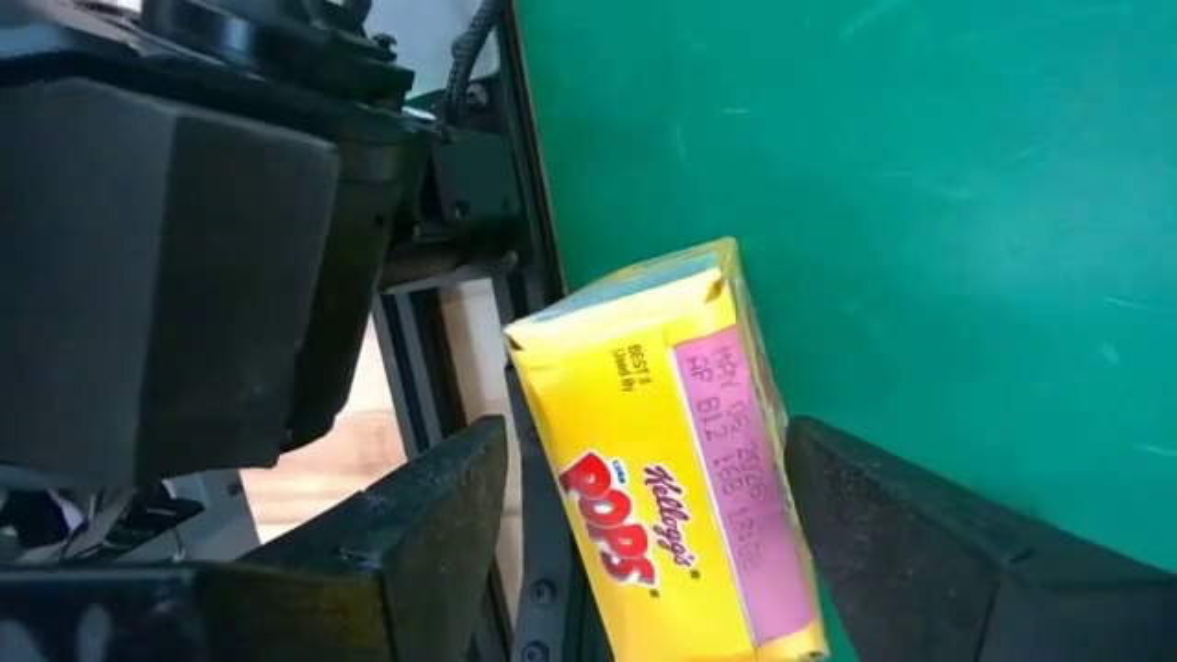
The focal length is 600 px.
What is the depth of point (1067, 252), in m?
0.184
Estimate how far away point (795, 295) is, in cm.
20.8
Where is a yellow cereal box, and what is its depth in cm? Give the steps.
Position in the image: (681, 479)
Opposite edges: (566, 507), (782, 446)
Size in the image = sqrt((782 - 566)^2 + (507 - 446)^2) = 224 px
Real size ≈ 3.9 cm
Depth = focal length * real size / size in the image = 600 * 3.9 / 224 = 10.4 cm
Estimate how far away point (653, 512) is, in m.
0.100
